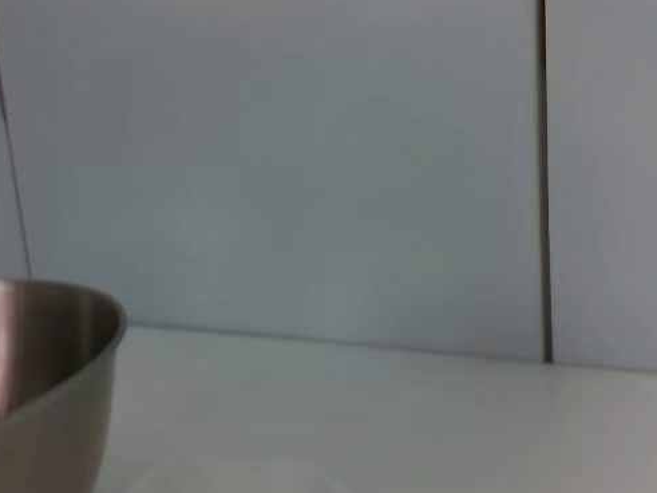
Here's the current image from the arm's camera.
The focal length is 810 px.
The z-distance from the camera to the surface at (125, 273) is 23.2 inches.
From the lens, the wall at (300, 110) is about 19.7 inches away.
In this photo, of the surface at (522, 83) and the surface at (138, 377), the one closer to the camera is the surface at (522, 83).
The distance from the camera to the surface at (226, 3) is 19.8 inches.
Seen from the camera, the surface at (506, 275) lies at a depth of 18.5 inches.
